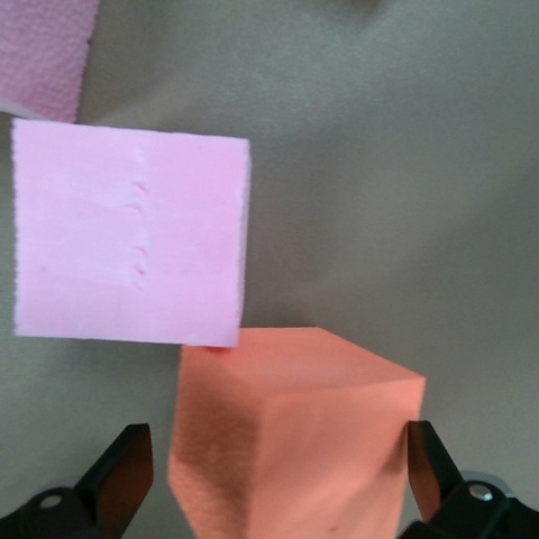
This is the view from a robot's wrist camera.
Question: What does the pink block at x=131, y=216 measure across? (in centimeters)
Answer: 6.1 cm

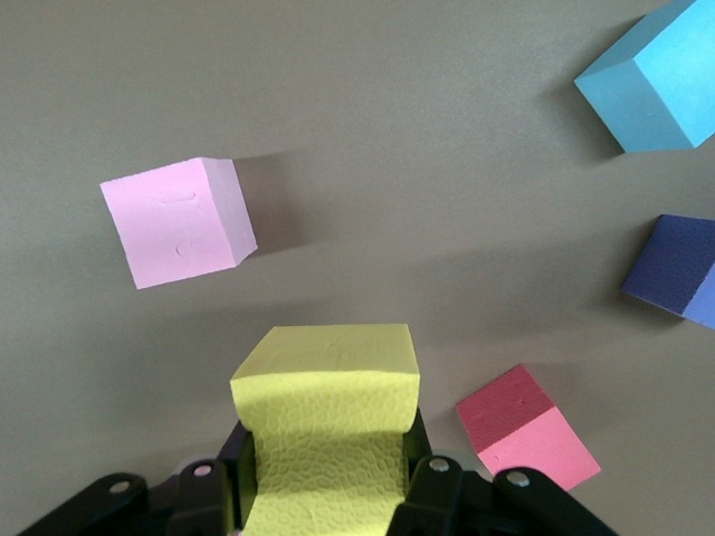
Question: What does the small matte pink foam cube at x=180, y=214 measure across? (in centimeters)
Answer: 7.6 cm

